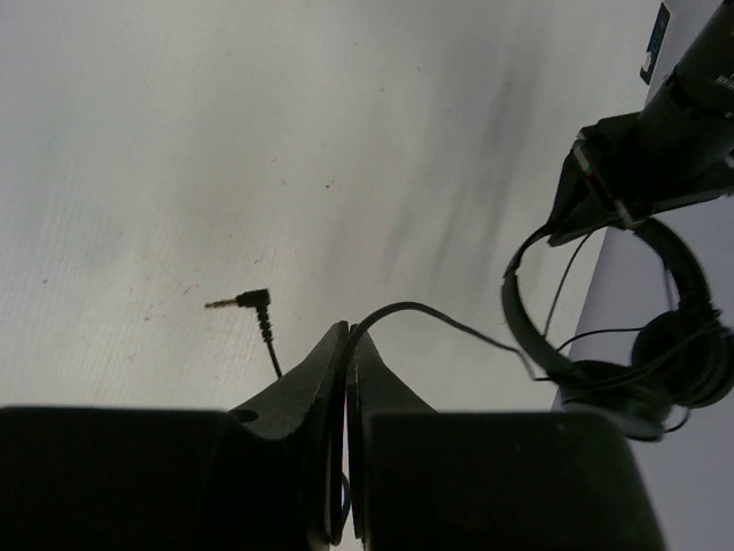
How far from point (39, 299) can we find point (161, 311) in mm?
73

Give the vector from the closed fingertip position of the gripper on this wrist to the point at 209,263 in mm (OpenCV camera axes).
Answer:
(-113, -31, 189)

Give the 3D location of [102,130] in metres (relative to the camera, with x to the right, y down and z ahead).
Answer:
(-0.170, -0.097, 0.285)

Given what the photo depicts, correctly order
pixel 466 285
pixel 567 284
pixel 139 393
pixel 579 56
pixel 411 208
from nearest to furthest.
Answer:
pixel 139 393 < pixel 411 208 < pixel 466 285 < pixel 579 56 < pixel 567 284

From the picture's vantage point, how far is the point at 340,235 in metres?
0.40

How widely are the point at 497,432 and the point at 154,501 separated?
0.02m

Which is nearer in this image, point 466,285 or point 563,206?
point 563,206

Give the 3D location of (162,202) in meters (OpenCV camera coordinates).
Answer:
(-0.143, -0.056, 0.312)

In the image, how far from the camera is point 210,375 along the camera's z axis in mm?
354

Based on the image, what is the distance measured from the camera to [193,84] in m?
0.31

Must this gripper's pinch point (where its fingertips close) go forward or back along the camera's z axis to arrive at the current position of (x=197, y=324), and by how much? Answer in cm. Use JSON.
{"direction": "forward", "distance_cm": 19.2}

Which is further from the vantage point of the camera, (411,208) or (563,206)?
(411,208)

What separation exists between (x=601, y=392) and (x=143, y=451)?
1.069 ft

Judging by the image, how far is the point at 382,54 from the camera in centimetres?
39.1

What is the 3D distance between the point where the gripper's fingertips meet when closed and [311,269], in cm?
24.5

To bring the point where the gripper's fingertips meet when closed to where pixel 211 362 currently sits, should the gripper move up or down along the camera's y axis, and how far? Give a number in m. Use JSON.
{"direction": "down", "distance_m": 0.046}

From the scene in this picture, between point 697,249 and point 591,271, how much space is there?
0.425ft

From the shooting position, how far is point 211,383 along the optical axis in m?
0.36

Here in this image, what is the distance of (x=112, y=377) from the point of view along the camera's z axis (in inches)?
12.35

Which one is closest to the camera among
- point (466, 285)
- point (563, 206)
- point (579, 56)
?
point (563, 206)

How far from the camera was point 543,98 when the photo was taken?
0.52 metres

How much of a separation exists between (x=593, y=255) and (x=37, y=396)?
65.9 cm

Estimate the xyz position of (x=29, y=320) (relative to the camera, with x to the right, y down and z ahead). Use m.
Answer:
(-0.213, 0.024, 0.280)

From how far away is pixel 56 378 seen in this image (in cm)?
29.4

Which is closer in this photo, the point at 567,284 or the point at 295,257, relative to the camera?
the point at 295,257

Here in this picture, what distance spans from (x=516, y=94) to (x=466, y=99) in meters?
0.08

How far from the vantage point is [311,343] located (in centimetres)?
40.2
